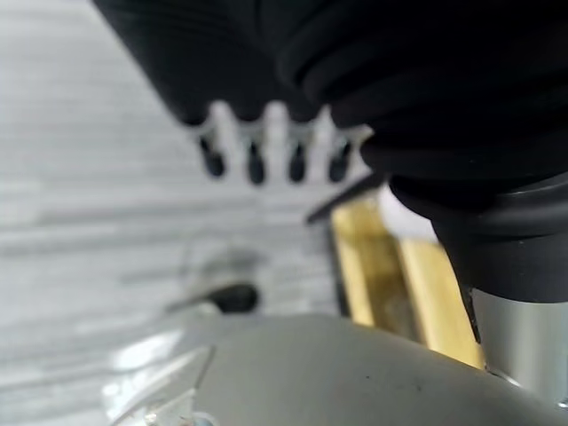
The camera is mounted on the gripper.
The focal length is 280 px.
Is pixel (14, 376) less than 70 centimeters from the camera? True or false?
True
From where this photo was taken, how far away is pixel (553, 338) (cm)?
11.5 centimeters
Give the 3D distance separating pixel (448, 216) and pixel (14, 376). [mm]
678 millimeters
